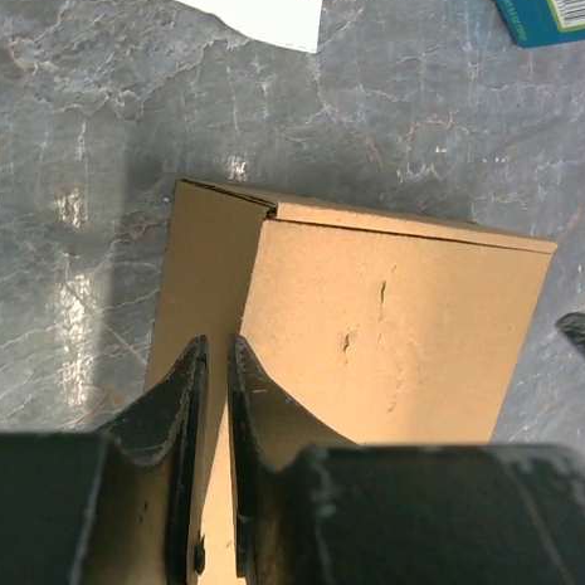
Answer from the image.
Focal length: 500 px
distance gripper fingertips→the box seen at (389, 320)?
(1) 0.9 inches (2) 1.7 inches (3) 3.1 inches (4) 0.5 inches
3
distance gripper fingertips→the blue carton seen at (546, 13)?
(1) 9.5 inches (2) 6.6 inches
1
